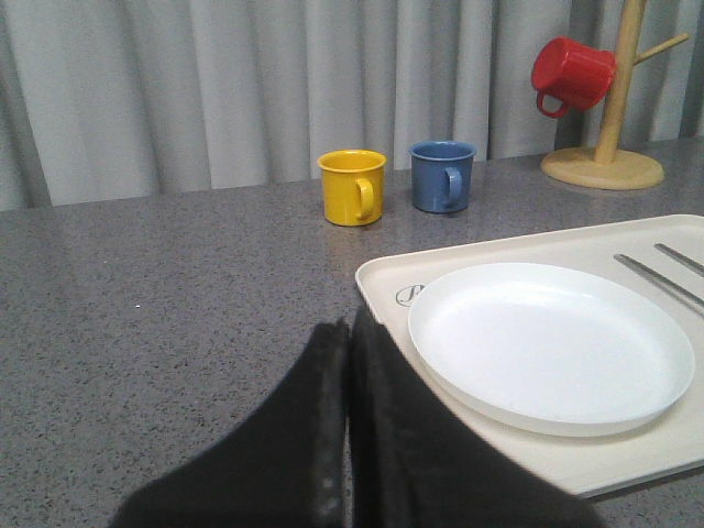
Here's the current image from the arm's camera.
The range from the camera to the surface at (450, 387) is 33.9 centimetres.
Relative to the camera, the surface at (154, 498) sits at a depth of 5.7 centimetres.
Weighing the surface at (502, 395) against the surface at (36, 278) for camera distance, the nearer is the surface at (502, 395).
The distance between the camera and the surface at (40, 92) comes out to 64.3 centimetres.
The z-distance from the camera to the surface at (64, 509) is 28.5 centimetres.
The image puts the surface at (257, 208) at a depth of 67.1 centimetres.
